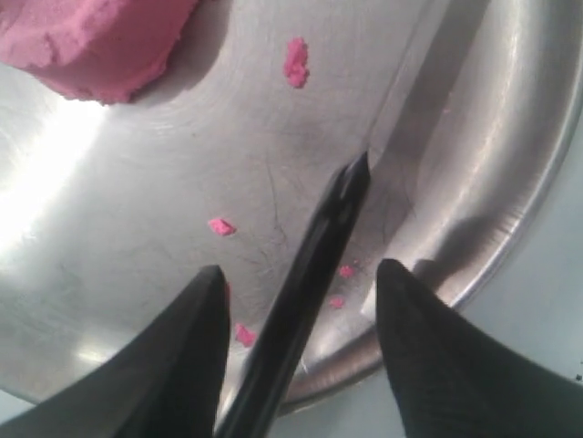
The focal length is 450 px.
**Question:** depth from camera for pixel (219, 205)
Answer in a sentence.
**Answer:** The distance from the camera to pixel (219, 205) is 14.4 cm.

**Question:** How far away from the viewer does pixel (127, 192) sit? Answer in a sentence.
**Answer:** The image puts pixel (127, 192) at a depth of 14.8 cm.

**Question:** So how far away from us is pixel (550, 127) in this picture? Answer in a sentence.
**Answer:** By my estimate, pixel (550, 127) is 12.9 cm from the camera.

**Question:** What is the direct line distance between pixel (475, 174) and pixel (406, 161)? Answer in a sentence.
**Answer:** Taking depth into account, pixel (475, 174) and pixel (406, 161) are 2.0 cm apart.

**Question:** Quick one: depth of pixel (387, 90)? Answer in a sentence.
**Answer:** Pixel (387, 90) sits 13.5 cm from the camera.

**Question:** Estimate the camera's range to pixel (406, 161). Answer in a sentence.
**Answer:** The estimated depth of pixel (406, 161) from the camera is 13.6 cm.

